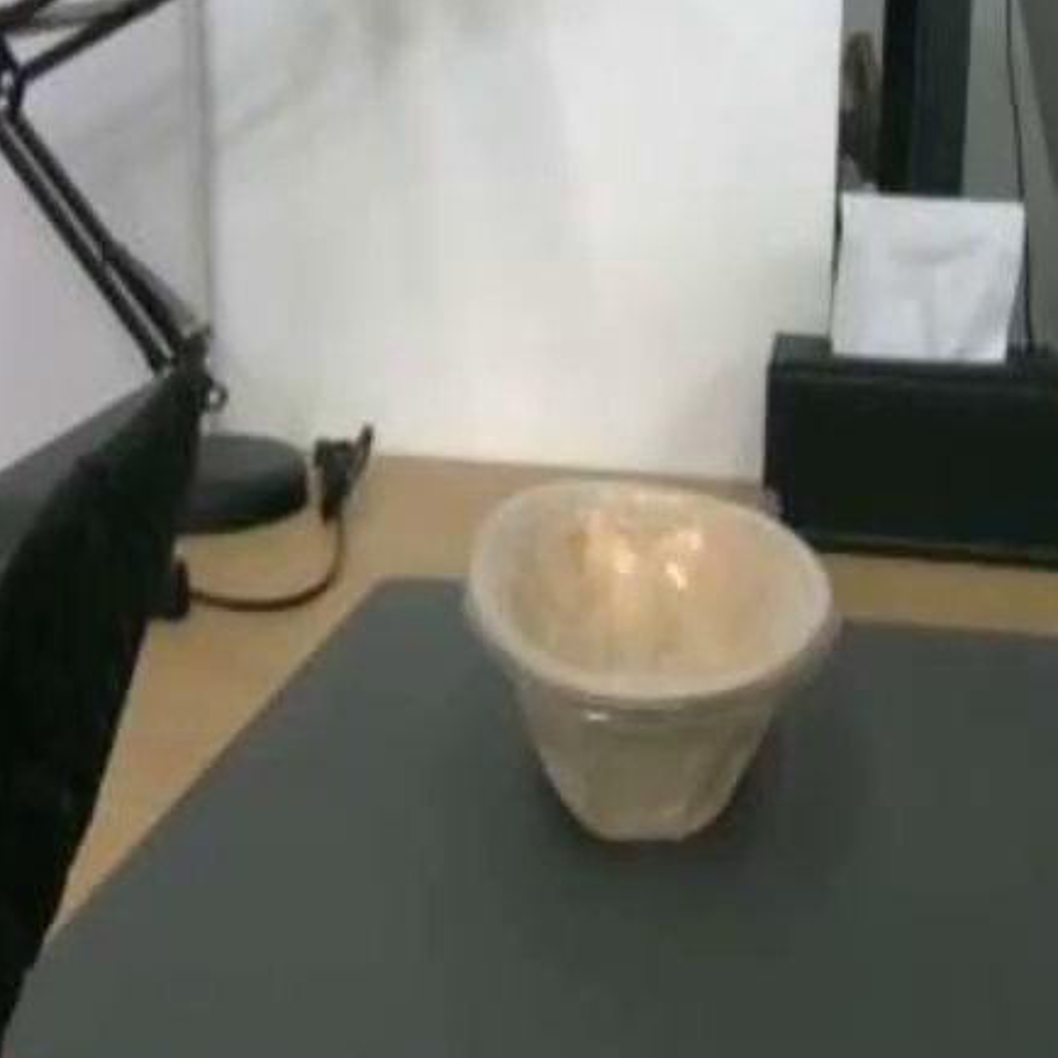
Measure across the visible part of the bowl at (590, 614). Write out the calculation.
True size ≈ 14.3 cm
Endpoints: (476, 539), (765, 730)
Apparent size = sqrt((765 - 476)^2 + (730 - 539)^2) = 346 px
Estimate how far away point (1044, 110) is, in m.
2.07
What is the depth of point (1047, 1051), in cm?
36.4
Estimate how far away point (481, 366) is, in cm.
97.9
